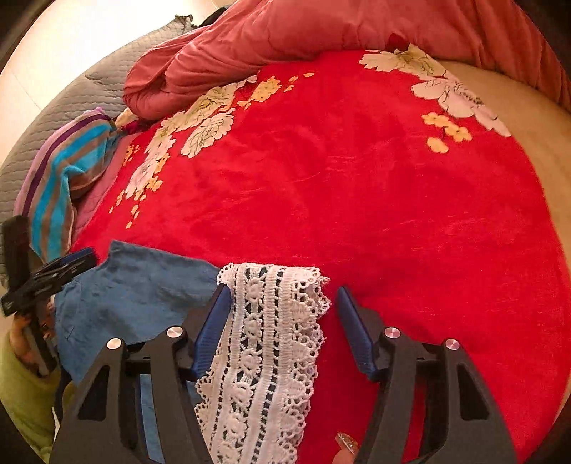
Query: What depth would a depth sensor at the camera report for pixel (225, 370)?
Result: 0.098 m.
Query: What depth would a depth sensor at the camera report for pixel (118, 255)?
Result: 0.226 m.
Query: What depth would a depth sensor at the camera report for pixel (242, 228)?
Result: 0.175 m.
Query: What depth would a depth sensor at the camera report for pixel (306, 166)?
Result: 0.178 m.
Query: What depth would a depth sensor at the camera report for pixel (312, 215)?
Result: 0.147 m.
Query: What depth would a depth sensor at the camera report for pixel (196, 353)?
Result: 0.067 m.
Query: How far off is pixel (196, 353) from pixel (118, 255)?
Result: 0.244 m.
